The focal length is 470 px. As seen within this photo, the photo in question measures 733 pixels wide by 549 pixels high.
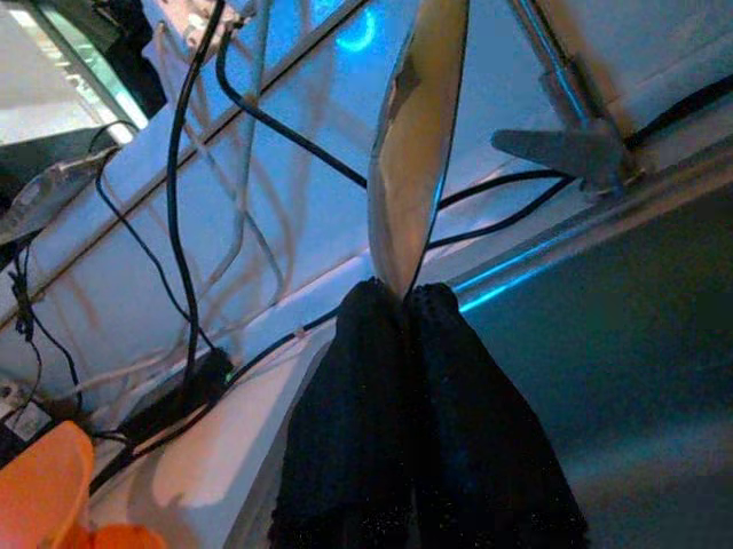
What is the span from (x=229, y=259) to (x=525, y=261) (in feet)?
0.73

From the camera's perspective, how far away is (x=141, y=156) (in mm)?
389

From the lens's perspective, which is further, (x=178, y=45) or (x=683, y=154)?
(x=178, y=45)

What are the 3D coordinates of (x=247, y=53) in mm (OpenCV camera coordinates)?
(-85, -158, 325)

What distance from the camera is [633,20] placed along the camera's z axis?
29.3cm

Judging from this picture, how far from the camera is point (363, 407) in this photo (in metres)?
0.06

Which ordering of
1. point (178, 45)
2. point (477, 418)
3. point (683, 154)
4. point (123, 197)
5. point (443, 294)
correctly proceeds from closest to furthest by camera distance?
1. point (477, 418)
2. point (443, 294)
3. point (683, 154)
4. point (178, 45)
5. point (123, 197)

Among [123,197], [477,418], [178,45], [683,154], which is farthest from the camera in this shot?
[123,197]

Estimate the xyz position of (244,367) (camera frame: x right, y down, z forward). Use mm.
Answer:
(-119, 96, 448)

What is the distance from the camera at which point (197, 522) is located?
288 millimetres

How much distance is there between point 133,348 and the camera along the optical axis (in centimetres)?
53.0

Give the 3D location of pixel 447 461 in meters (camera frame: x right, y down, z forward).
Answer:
(0.011, 0.026, 0.061)

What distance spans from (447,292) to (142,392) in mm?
554

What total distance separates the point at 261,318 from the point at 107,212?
0.580ft

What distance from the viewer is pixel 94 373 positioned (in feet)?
1.85

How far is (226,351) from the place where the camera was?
495 mm

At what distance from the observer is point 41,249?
461mm

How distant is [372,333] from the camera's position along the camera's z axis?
7.7 cm

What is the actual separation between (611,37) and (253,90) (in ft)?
0.79

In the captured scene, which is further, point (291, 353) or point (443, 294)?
point (291, 353)

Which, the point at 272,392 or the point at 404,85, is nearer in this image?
the point at 404,85

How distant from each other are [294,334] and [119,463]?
22.9 cm

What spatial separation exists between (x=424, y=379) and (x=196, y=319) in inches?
14.24
